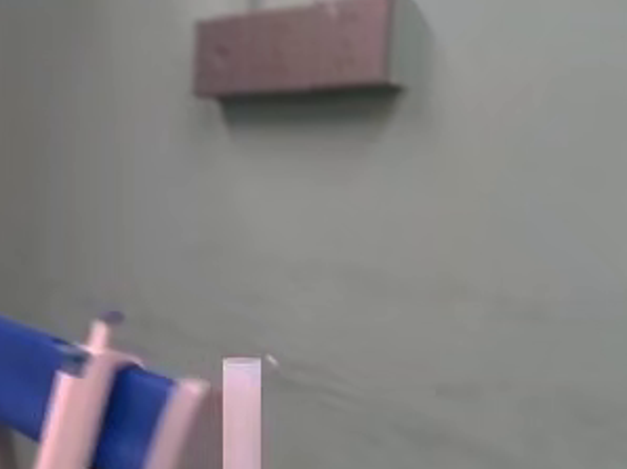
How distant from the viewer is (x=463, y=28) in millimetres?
773

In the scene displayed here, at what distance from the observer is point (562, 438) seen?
71.4 centimetres

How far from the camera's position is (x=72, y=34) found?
1.15 metres

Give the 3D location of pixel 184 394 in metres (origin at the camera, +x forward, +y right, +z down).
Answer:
(0.449, -0.071, 0.088)

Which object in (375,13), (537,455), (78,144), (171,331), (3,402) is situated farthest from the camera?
(78,144)

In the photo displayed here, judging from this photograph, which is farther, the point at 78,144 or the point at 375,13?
the point at 78,144

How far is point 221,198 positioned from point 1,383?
1.416 feet

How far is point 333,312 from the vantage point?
861 millimetres

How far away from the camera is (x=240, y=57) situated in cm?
89.6

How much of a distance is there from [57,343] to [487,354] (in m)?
0.39

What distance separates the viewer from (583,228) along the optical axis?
0.71 m

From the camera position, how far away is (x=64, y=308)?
3.829 ft

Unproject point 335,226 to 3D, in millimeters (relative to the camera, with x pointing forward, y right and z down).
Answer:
(860, 20, -8)

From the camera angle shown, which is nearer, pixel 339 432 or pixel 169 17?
pixel 339 432

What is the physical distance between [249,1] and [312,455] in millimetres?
503

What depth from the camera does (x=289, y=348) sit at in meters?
0.90

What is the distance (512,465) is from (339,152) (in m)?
0.34
